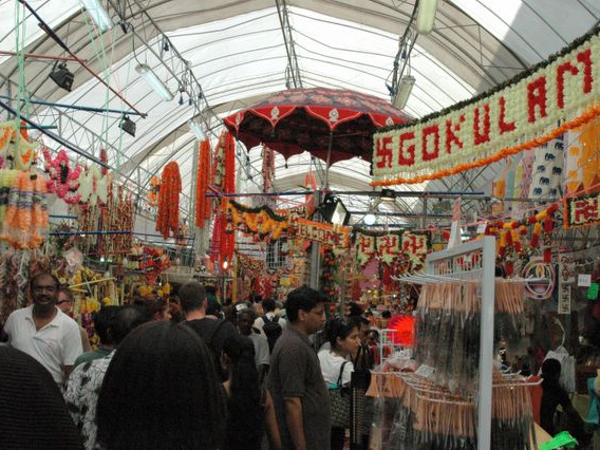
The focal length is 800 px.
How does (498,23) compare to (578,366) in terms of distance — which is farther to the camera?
(498,23)

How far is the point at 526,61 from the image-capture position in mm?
13379

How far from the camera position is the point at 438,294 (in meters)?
4.02

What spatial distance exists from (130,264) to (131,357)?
43.9ft

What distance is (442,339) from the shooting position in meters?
3.86

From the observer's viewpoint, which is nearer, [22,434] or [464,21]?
[22,434]

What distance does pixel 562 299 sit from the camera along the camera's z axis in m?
10.1

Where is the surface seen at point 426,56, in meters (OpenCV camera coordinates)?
(2.68, -3.58, 17.11)

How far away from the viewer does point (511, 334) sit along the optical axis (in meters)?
3.67

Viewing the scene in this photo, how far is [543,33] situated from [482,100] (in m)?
7.90

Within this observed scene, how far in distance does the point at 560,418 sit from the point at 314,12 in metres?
12.1

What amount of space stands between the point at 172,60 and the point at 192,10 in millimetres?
2395

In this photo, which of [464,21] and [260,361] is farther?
[464,21]

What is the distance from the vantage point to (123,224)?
13.6 metres

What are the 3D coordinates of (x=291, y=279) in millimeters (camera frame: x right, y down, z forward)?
(-249, 1508, 22264)

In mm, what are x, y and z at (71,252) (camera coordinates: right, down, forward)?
(-2825, 346, 9886)

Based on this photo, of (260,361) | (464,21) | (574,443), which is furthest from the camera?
(464,21)

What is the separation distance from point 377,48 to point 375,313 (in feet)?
20.6

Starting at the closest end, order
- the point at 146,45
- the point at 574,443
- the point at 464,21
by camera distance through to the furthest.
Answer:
the point at 574,443 → the point at 464,21 → the point at 146,45

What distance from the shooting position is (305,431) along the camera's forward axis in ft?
13.5

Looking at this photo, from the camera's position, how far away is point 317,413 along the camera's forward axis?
4173 millimetres

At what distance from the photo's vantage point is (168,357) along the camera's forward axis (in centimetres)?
204

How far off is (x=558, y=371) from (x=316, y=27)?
13137mm
